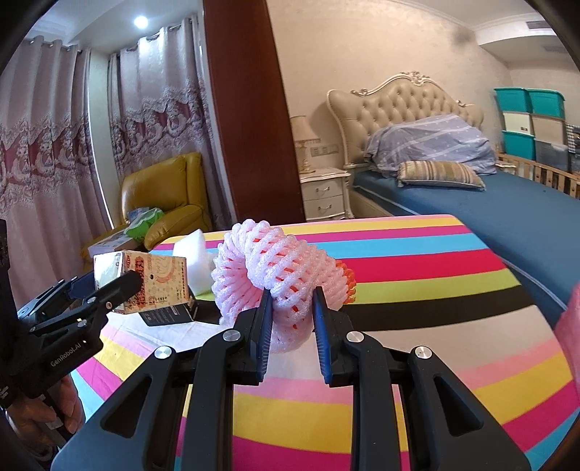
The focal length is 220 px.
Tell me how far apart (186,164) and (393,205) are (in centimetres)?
151.8

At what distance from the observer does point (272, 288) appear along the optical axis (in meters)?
0.117

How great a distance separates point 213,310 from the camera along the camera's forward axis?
0.288 metres

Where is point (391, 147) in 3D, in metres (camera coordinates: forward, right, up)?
(1.427, 0.725, 0.667)

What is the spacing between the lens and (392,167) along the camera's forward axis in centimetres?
141.5

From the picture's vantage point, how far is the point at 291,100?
1.718 meters

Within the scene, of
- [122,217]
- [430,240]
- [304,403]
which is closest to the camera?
[304,403]

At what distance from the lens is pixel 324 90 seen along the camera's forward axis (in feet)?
5.565

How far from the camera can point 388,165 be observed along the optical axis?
1.439m

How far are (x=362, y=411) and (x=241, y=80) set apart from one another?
89.9 centimetres

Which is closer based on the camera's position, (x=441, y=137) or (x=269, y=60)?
(x=269, y=60)

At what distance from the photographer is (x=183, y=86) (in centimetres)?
142.0

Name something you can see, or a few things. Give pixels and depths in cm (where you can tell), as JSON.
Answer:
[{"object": "bed", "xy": [471, 203], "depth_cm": 79.0}, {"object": "white foam block", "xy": [190, 253]}, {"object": "pink foam fruit net", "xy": [268, 268]}, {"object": "dark flat packet", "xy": [170, 313], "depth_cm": 26.0}]

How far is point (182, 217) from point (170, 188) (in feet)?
1.504

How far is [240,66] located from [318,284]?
85.9 cm

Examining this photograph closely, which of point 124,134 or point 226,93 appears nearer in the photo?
point 226,93

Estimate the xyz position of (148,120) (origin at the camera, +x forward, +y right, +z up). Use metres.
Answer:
(1.499, -1.296, 1.068)

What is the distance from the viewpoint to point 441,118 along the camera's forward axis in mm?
1418
